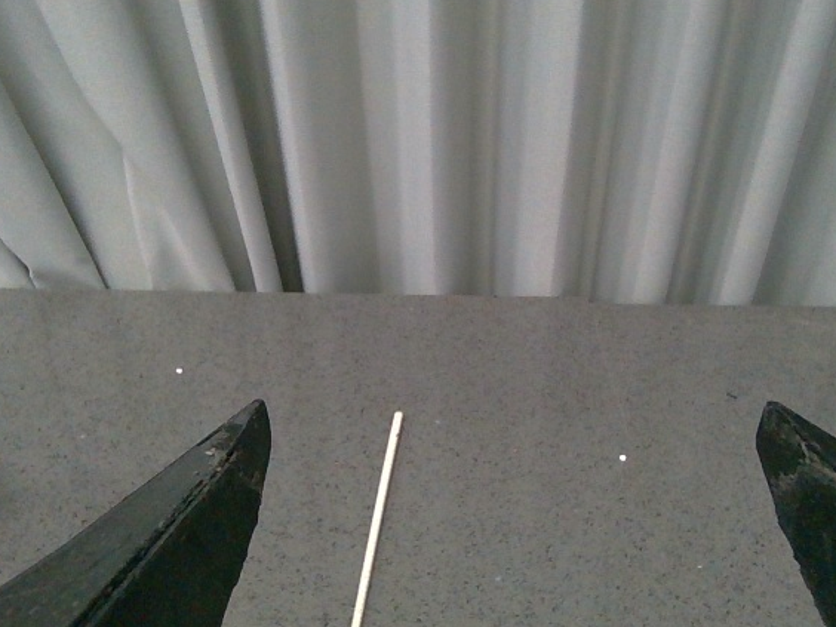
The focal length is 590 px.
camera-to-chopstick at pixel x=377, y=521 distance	41 cm.
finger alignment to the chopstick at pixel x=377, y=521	Left 6 cm; down 28 cm.
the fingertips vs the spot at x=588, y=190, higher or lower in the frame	Lower.
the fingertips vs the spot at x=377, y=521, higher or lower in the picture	Higher.
